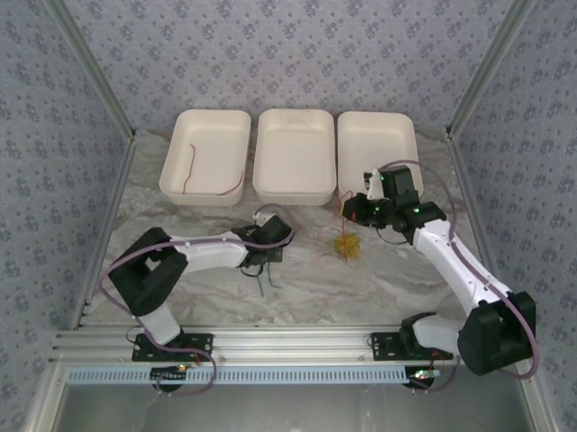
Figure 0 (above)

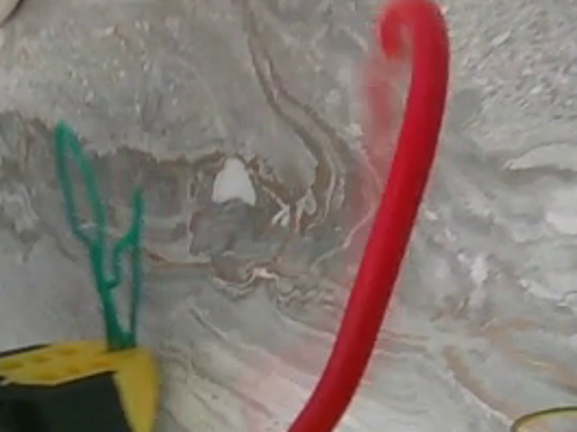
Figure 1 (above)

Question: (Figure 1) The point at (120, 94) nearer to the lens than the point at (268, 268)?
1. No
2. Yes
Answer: 1

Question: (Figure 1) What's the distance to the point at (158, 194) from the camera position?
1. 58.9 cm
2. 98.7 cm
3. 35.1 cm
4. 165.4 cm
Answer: 3

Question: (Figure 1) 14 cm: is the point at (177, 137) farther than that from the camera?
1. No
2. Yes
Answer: 2

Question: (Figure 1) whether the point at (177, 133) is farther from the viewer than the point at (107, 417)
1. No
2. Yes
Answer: 2

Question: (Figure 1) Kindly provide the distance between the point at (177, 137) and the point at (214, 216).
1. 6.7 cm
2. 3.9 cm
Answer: 2

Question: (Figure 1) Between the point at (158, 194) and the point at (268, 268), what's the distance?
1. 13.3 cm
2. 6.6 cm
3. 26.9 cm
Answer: 2

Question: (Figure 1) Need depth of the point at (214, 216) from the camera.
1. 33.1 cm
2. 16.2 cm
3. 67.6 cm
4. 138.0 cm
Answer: 1

